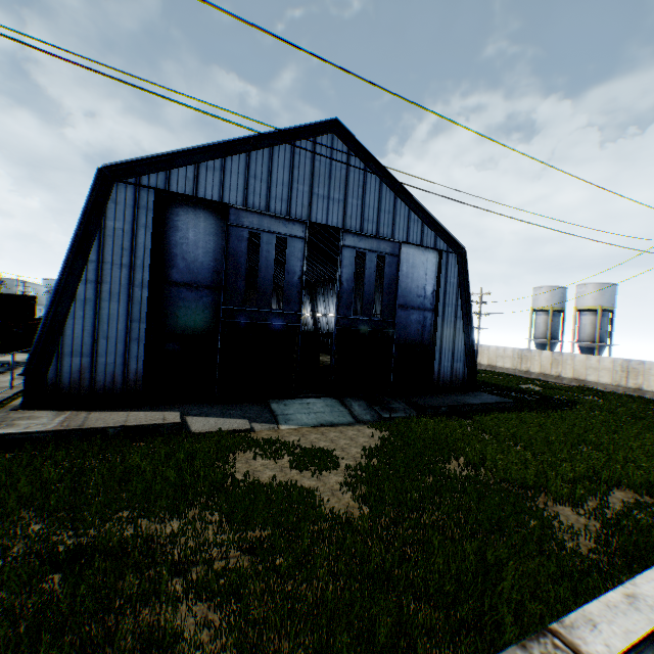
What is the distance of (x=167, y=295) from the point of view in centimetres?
1689

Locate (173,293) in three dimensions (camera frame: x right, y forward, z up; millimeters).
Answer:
(-8003, 17016, 1728)

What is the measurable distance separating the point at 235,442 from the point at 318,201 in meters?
14.3

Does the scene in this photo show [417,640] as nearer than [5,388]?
Yes

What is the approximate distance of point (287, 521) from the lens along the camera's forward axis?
8219 millimetres

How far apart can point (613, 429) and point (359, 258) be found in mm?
24850

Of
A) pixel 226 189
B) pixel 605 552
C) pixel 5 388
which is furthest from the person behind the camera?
pixel 5 388

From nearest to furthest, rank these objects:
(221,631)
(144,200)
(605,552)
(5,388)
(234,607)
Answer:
(221,631) < (234,607) < (605,552) < (144,200) < (5,388)

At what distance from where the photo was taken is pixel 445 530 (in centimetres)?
810

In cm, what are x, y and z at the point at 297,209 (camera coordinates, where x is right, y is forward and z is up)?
(-172, 1930, 690)

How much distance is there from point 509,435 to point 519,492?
19.8 feet

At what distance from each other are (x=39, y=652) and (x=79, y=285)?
46.4 feet

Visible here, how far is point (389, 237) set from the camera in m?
22.2

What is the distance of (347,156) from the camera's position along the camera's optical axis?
67.6ft

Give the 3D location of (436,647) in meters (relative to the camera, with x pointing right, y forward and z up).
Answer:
(1.78, 5.29, -5.18)

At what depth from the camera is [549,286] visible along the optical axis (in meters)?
46.0

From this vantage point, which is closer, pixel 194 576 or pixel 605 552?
pixel 194 576

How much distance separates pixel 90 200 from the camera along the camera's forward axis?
14664 millimetres

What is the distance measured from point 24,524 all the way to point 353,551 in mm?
7485

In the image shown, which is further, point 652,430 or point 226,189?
point 652,430

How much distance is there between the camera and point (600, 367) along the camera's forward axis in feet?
115

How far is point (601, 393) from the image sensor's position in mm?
31469

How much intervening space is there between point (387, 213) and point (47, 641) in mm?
22745
